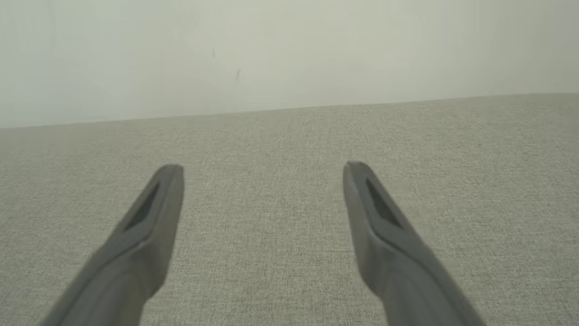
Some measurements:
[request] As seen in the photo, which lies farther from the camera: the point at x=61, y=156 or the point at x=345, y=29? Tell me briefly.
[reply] The point at x=345, y=29 is further away.
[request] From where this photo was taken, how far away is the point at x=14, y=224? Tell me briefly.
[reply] It's about 30.7 centimeters away.
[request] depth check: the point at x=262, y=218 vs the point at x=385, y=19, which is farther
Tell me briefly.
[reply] I'd go with the point at x=385, y=19.
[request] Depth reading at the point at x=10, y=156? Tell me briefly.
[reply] The depth is 41.6 centimeters.
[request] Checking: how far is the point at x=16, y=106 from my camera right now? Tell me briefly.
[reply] The depth is 68.1 centimeters.
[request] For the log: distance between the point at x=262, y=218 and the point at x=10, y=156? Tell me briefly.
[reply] That's roughly 30.8 centimeters.
